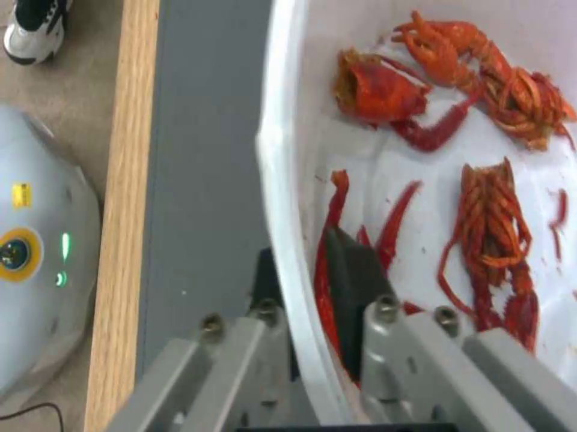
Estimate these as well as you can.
In this photo, does pixel (189, 48) lie less than 8.8 in from the point the shot was taken from? Return a boolean.
true
Could you work out the distance between pixel (100, 317) and pixel (559, 137), in inches? Round it. Digits only.
11
Give me the depth of pixel (47, 385). Measure in inches. Round it. Digits only.
29
Pixel (320, 252) is how far from the camera, in inches? Round it. Digits only.
6
Find the depth of pixel (100, 317). Measure in inches. Round it. Digits only.
6
Find the distance between pixel (137, 347) and pixel (320, 252). Measure in inches. Round it. Digits only.
4
Give the depth of pixel (559, 137) relative to the camera. Measure in inches. Round it. Digits only.
7
